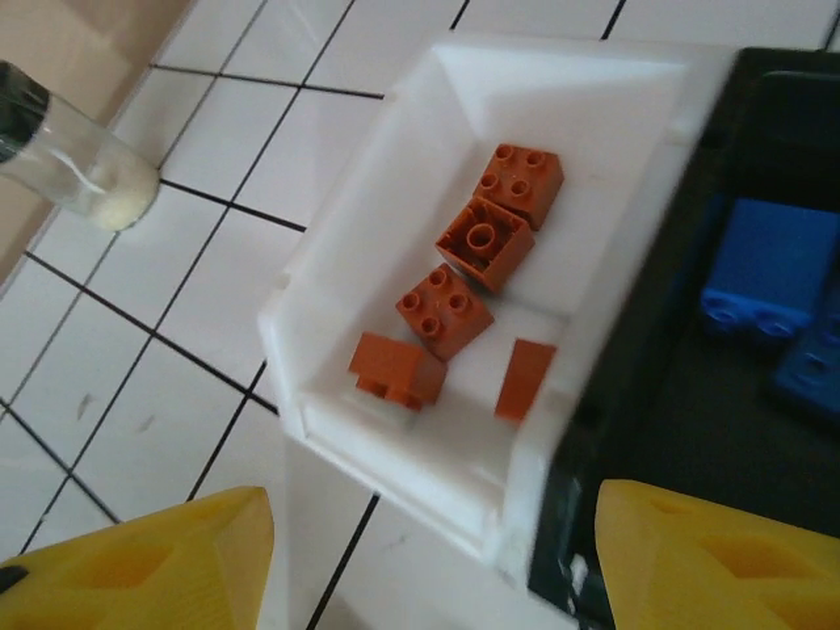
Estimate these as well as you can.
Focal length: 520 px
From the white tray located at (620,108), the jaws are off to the left as seen in the photo.
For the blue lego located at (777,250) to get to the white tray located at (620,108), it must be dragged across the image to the left.
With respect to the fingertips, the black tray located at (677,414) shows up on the right side of the frame.
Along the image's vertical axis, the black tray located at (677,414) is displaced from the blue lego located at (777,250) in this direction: down.
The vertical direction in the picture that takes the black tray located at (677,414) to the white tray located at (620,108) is up.
